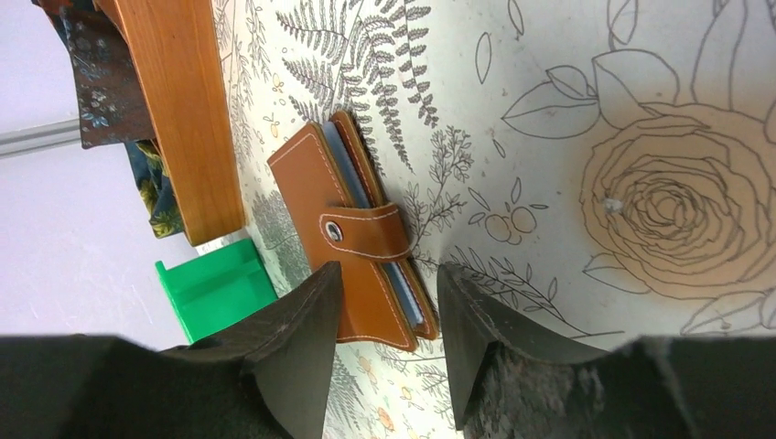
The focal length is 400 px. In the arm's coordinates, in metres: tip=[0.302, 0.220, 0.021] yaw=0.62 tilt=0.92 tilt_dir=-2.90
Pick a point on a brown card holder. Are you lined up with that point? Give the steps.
Brown card holder: at (357, 237)
Going straight down, the gripper lands at: (424, 253)
Error right in the picture ≈ -0.023 m
Error up in the picture ≈ 0.002 m
Picture right, in the arm's axes = (cos(yaw), sin(yaw)) = (cos(0.62), sin(0.62)) = (0.814, 0.581)
Picture up, in the arm's axes = (-sin(yaw), cos(yaw)) = (-0.581, 0.814)
Move = error right × picture right + error up × picture up = -0.023 × (0.814, 0.581) + 0.002 × (-0.581, 0.814) = (-0.020, -0.012) m
Target = tip + move = (0.302, 0.220) + (-0.020, -0.012) = (0.282, 0.208) m
Distance to move = √((-0.020)² + (-0.012)²) = 0.023 m
Lined up (within 0.02 m)? 0.023 ≥ 0.02, so no
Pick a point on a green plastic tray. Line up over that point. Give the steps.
Green plastic tray: at (219, 288)
Going straight down, the gripper lands at: (424, 253)
Error right in the picture ≈ -0.198 m
Error up in the picture ≈ -0.130 m
Picture right, in the arm's axes = (cos(yaw), sin(yaw)) = (cos(0.62), sin(0.62)) = (0.814, 0.581)
Picture up, in the arm's axes = (-sin(yaw), cos(yaw)) = (-0.581, 0.814)
Move = error right × picture right + error up × picture up = -0.198 × (0.814, 0.581) + (-0.130) × (-0.581, 0.814) = (-0.086, -0.221) m
Target = tip + move = (0.302, 0.220) + (-0.086, -0.221) = (0.216, -0.001) m
Distance to move = √((-0.086)² + (-0.221)²) = 0.237 m
Already lined up (within 0.02 m)? 0.237 ≥ 0.02, so no
